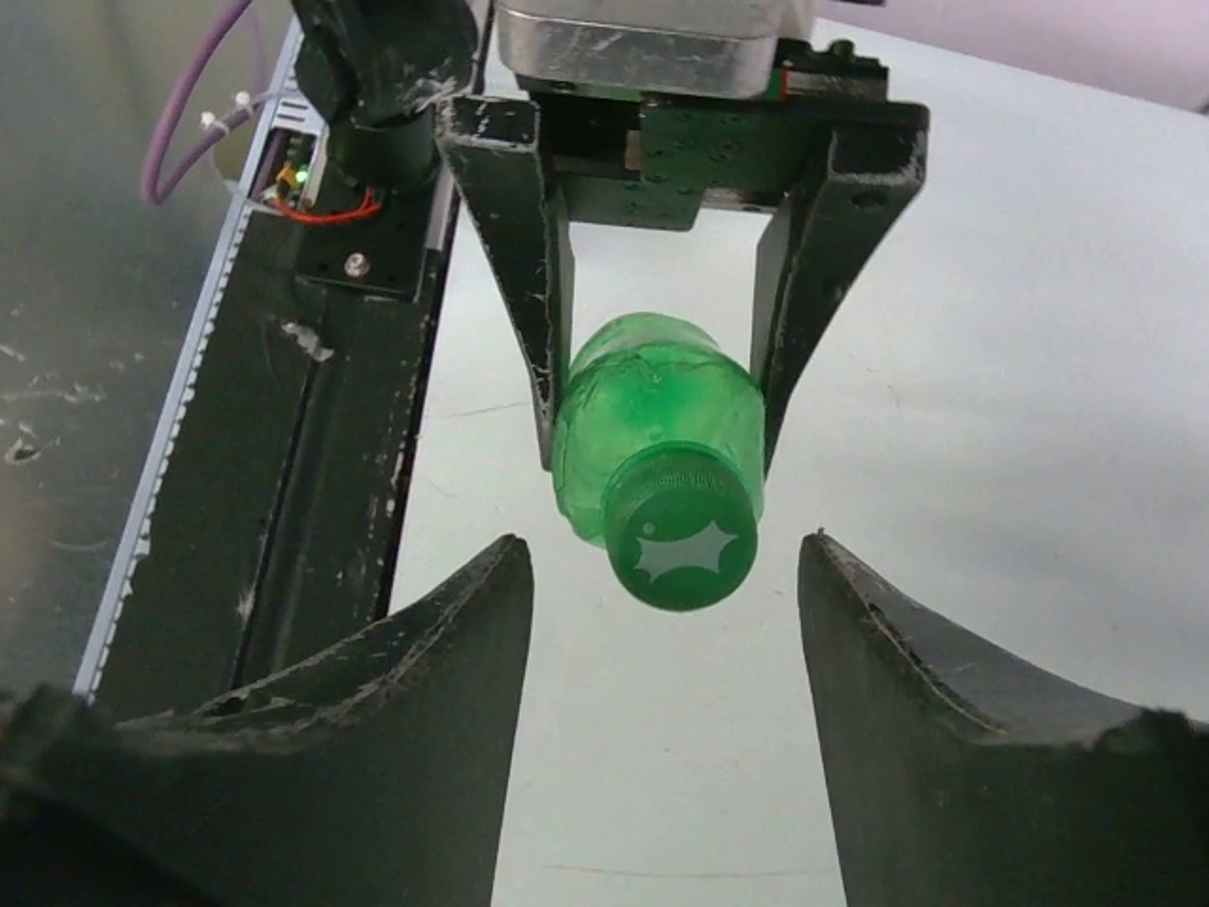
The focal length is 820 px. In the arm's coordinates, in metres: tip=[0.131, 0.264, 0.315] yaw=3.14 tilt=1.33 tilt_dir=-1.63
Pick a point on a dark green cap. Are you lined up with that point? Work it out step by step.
Dark green cap: pixel (684, 545)
Going straight down, the gripper lands at: (645, 575)
Gap right in the image ≈ 0.007 m
Gap up in the image ≈ 0.005 m
Image right, in the arm's axes = (cos(yaw), sin(yaw)) = (cos(3.14), sin(3.14)) = (-1.000, 0.002)
Image up, in the arm's axes = (-sin(yaw), cos(yaw)) = (-0.002, -1.000)
Move = gap right × image right + gap up × image up = 0.007 × (-1.000, 0.002) + 0.005 × (-0.002, -1.000) = (-0.007, -0.005) m
Target = tip + move = (0.131, 0.264) + (-0.007, -0.005) = (0.124, 0.259) m
Length of the move = √((-0.007)² + (-0.005)²) = 0.009 m
Lined up (within 0.02 m)? 0.009 < 0.02, so yes
